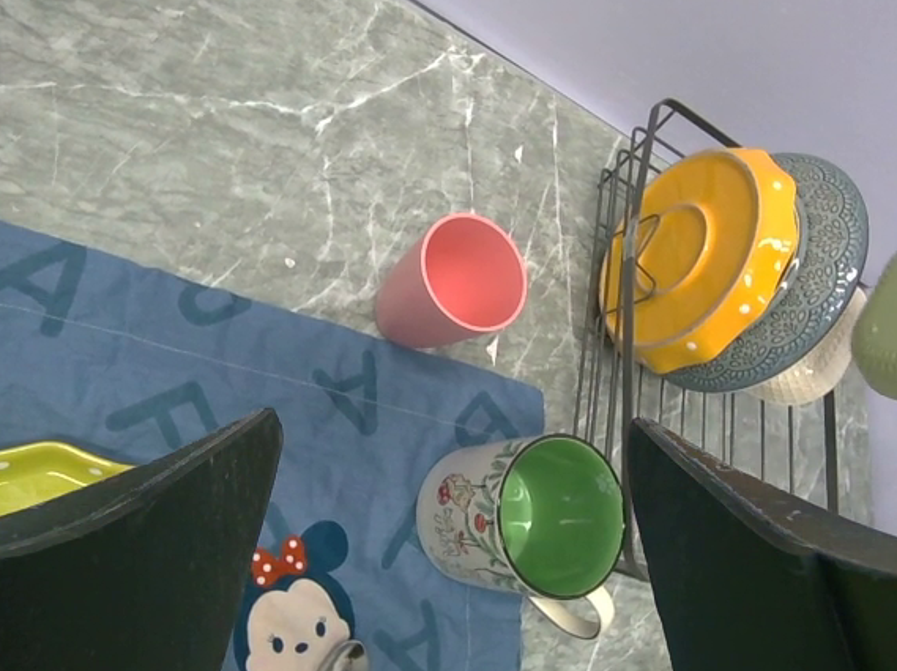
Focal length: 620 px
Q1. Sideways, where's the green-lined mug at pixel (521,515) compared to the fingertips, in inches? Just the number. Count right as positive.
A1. 1.5

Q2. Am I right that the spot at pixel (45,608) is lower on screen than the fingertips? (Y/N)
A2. Y

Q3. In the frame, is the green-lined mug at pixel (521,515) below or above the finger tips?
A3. below

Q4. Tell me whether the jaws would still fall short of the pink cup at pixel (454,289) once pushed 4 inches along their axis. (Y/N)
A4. Y

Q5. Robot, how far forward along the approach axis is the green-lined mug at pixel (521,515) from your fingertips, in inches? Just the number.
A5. 4.9

